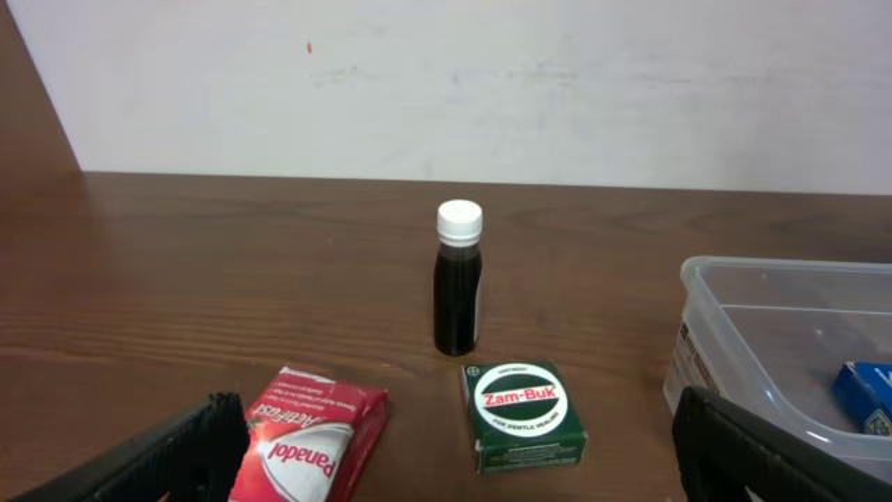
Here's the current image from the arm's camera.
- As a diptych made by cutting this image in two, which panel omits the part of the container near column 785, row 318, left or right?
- left
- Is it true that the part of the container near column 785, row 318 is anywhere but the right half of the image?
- no
